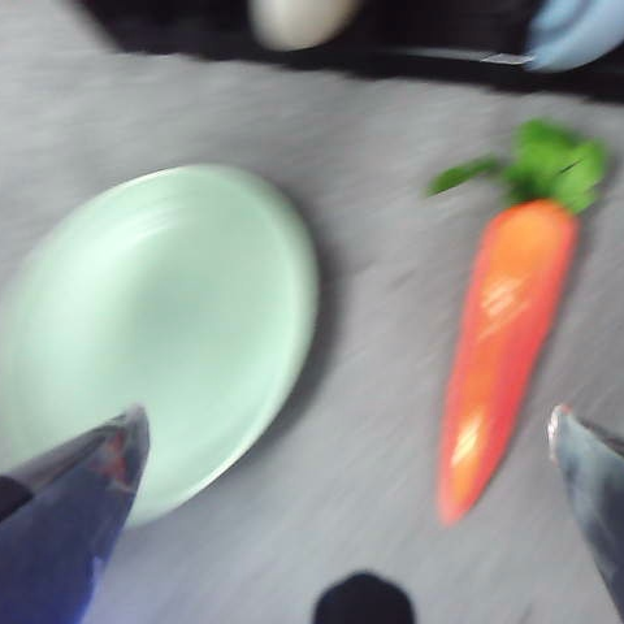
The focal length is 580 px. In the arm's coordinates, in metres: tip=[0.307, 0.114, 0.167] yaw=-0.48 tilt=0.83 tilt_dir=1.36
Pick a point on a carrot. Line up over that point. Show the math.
Carrot: at (506, 332)
Going straight down, the gripper lands at: (443, 500)
Gap right in the picture ≈ 0.035 m
Gap up in the picture ≈ 0.067 m
Picture right, in the arm's axes = (cos(yaw), sin(yaw)) = (cos(-0.48), sin(-0.48)) = (0.887, -0.462)
Picture up, in the arm's axes = (-sin(yaw), cos(yaw)) = (0.462, 0.887)
Move = gap right * picture right + gap up * picture up = 0.035 * (0.887, -0.462) + 0.067 * (0.462, 0.887) = (0.062, 0.043) m
Target = tip + move = (0.307, 0.114) + (0.062, 0.043) = (0.369, 0.157) m
Length of the move = sqrt(0.062^2 + 0.043^2) = 0.075 m
Lined up before moving (within 0.02 m)? 0.075 >= 0.02, so no
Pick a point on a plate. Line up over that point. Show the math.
Plate: at (150, 326)
Going straight down, the gripper lands at: (443, 500)
Gap right in the picture ≈ -0.170 m
Gap up in the picture ≈ 0.102 m
Picture right, in the arm's axes = (cos(yaw), sin(yaw)) = (cos(-0.48), sin(-0.48)) = (0.887, -0.462)
Picture up, in the arm's axes = (-sin(yaw), cos(yaw)) = (0.462, 0.887)
Move = gap right * picture right + gap up * picture up = -0.170 * (0.887, -0.462) + 0.102 * (0.462, 0.887) = (-0.104, 0.169) m
Target = tip + move = (0.307, 0.114) + (-0.104, 0.169) = (0.203, 0.283) m
Length of the move = sqrt((-0.104)^2 + 0.169^2) = 0.198 m
Lined up before moving (within 0.02 m)? 0.198 >= 0.02, so no
